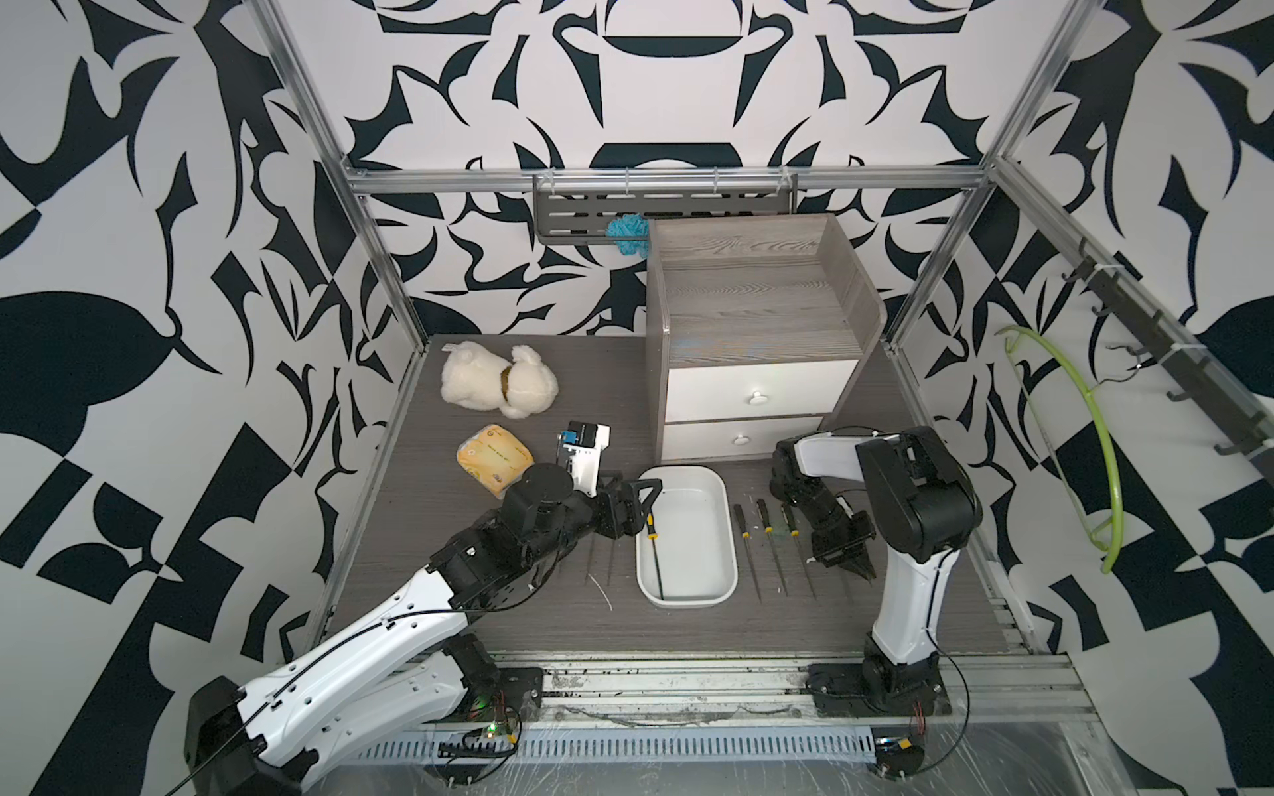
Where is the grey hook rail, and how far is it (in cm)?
(1172, 342), 60.4 cm
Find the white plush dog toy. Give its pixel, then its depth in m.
(474, 377), 0.999 m
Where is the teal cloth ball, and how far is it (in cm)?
(631, 233), 92.1 cm
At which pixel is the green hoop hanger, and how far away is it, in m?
(1015, 332), 0.855 m
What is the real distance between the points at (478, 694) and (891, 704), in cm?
55.7
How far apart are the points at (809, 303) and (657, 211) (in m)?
0.338
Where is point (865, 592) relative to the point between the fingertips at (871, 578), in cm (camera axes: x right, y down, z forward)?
0.0, 3.3, 2.3
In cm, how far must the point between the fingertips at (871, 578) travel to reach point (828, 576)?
7.0
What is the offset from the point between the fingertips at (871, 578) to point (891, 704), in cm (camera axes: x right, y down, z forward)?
-3.9, 11.9, -14.4
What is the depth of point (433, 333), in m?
1.245
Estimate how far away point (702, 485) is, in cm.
93.6
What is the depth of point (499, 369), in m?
1.032
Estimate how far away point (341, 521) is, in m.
0.952
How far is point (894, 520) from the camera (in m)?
0.549
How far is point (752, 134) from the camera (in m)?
0.899
